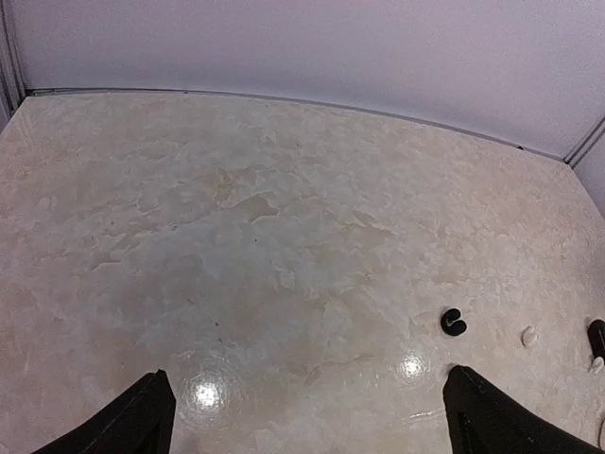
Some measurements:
Which one is more distant from the lens: the spot at (x=533, y=12) or the spot at (x=381, y=365)? Reply in plain English. The spot at (x=533, y=12), I'd say.
Estimate the camera's range to the spot at (x=235, y=88). Give it in centimetres. Reply in plain English. I'd say 45.1 cm.
Does the spot at (x=48, y=360) fall at a range of less than 9.7 cm from the camera? no
Which is further into the scene, the spot at (x=405, y=82) or the spot at (x=376, y=240)? Reply in plain English. The spot at (x=405, y=82).
distance camera the spot at (x=507, y=299)
Give it in centimetres. Reply in plain English. The depth is 32.9 cm.
